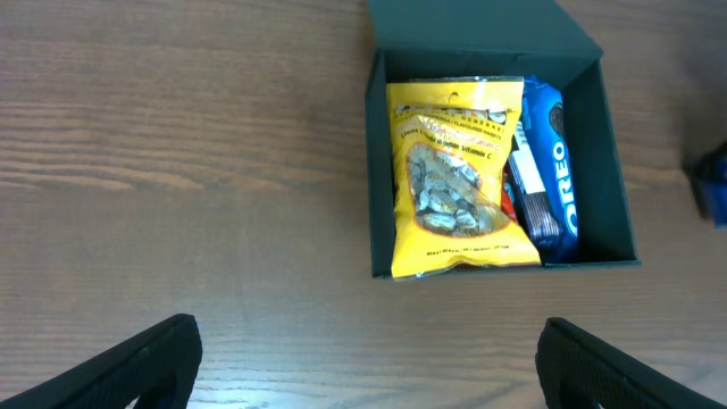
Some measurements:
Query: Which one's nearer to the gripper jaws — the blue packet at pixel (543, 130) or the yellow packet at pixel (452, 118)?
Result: The yellow packet.
